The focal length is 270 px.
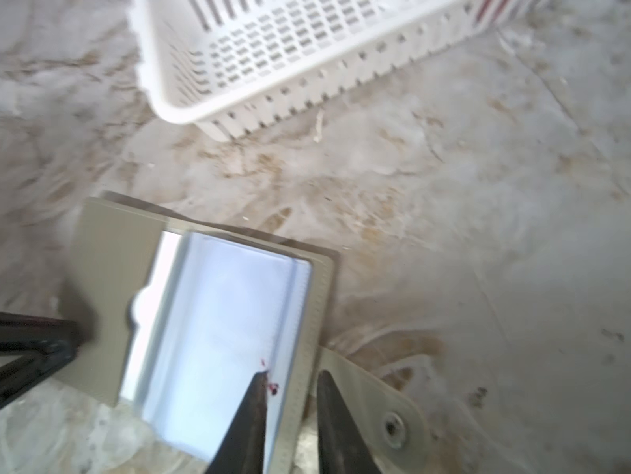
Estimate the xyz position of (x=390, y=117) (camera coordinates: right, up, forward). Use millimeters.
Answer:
(40, 61, 149)

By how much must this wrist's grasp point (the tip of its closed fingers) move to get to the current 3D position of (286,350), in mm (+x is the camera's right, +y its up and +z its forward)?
(-6, 0, 30)

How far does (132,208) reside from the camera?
150 mm

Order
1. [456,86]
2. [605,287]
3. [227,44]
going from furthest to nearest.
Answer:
[227,44], [456,86], [605,287]

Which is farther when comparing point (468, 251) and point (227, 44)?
point (227, 44)

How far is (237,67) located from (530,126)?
0.535 ft

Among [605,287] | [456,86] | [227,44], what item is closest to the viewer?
[605,287]

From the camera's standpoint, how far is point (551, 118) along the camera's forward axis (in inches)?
5.46

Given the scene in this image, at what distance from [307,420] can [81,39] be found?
0.296 meters

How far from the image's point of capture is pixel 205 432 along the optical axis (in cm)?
12.8

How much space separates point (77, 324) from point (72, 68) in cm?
18.3

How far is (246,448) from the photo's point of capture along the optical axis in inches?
2.42

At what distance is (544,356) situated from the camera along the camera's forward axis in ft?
0.404

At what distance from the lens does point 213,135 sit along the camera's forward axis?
14.9cm

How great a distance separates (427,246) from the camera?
5.35 inches

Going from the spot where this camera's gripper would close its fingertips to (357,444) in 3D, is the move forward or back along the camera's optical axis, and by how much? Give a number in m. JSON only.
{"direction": "back", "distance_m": 0.030}

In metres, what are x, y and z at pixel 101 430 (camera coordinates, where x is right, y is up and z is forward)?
(-0.122, -0.103, 0.140)

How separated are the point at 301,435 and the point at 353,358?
0.140ft

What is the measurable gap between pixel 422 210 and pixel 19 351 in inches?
8.13

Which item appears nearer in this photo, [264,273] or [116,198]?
[264,273]

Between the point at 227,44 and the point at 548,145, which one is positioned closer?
the point at 548,145

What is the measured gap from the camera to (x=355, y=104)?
152 millimetres

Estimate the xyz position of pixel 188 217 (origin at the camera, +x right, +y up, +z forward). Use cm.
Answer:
(-7.7, 1.1, 15.4)

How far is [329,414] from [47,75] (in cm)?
29.5

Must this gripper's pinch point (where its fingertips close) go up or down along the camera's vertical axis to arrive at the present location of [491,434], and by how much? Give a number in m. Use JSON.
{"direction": "down", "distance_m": 0.028}

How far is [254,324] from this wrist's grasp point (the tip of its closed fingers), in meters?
0.041

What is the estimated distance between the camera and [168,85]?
0.415 feet
